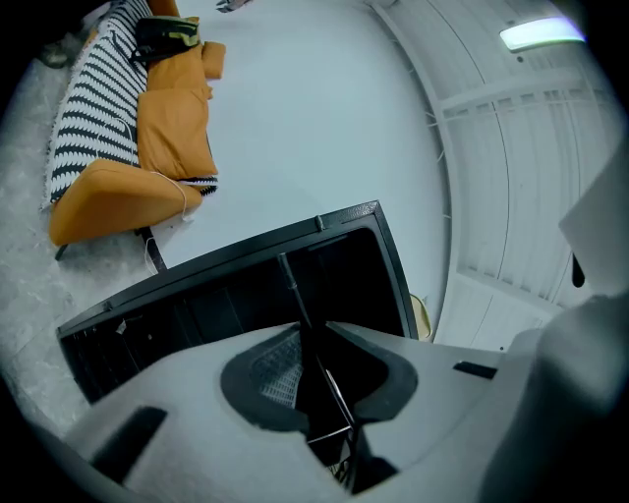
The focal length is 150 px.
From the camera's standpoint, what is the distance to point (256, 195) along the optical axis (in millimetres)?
766

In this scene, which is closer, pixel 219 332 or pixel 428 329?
pixel 428 329

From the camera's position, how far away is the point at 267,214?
2.655 feet

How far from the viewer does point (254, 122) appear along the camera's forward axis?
654 mm

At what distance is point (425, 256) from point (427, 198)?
59.2 cm

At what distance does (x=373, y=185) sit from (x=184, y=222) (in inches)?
48.87

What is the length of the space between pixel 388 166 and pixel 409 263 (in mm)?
892

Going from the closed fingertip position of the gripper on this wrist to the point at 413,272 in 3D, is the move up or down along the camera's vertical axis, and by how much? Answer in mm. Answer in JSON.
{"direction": "down", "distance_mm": 169}

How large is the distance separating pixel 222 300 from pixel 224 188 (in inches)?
24.35

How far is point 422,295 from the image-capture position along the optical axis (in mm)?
1527

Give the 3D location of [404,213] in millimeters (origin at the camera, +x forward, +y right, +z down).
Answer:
(1116, 750, -311)

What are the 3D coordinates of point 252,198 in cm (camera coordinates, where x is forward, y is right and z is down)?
(76.6, -34.8, -28.9)

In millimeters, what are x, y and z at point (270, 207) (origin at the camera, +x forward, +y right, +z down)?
(805, -249, -244)

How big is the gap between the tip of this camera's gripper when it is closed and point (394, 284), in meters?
0.15

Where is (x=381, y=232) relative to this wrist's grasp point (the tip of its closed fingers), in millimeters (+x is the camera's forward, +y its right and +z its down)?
(104, 94, -81)

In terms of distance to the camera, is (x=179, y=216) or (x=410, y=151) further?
(x=410, y=151)

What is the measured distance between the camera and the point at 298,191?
2.713ft

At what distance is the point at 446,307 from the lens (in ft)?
5.49

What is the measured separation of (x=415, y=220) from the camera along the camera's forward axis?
1.18 metres

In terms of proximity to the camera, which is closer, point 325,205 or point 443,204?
point 325,205

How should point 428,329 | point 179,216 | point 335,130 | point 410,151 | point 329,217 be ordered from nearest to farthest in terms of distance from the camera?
point 329,217 → point 428,329 → point 179,216 → point 335,130 → point 410,151

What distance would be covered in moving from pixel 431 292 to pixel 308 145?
212.9 cm

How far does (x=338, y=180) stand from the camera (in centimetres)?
88.2

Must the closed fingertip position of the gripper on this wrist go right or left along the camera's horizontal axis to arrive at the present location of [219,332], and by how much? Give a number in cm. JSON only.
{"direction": "left", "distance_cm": 31.9}

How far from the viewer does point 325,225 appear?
195 millimetres

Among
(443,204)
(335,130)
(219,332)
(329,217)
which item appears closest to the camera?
(329,217)

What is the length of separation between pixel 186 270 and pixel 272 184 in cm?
74.7
